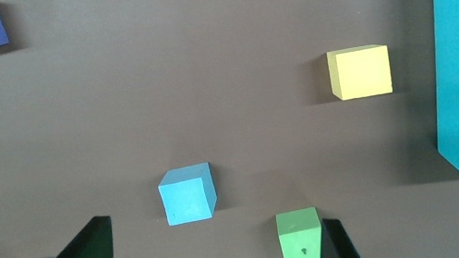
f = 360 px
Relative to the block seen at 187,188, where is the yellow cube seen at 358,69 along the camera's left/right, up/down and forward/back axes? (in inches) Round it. 9 inches right, 6 inches up and 1 inch back
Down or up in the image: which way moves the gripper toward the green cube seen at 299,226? Down
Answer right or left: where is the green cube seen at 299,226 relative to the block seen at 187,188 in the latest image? Right
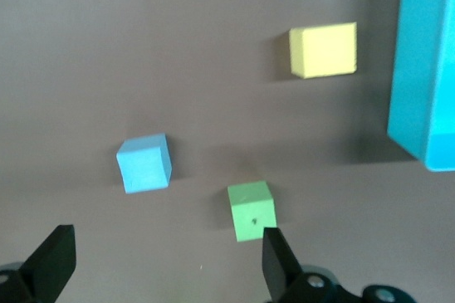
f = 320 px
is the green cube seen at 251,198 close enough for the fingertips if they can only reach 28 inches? Yes
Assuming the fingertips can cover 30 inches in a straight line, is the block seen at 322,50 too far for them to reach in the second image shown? No
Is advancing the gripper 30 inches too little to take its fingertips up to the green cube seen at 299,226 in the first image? No
